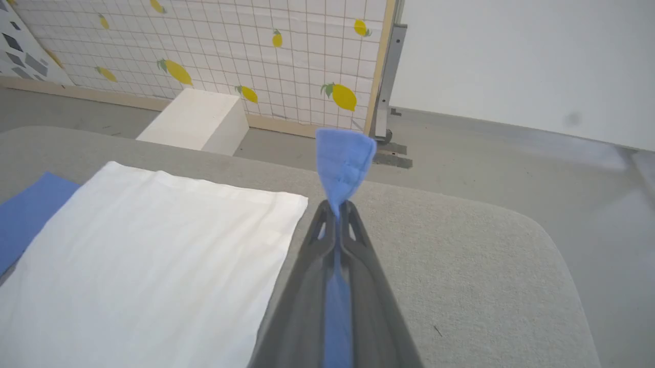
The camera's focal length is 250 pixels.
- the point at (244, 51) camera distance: 30 in
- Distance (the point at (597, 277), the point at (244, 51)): 48 in
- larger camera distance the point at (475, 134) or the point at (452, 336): The point at (475, 134)
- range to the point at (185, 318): 11 in
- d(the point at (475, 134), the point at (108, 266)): 46 in
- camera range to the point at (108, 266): 12 in
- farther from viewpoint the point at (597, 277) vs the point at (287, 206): The point at (597, 277)
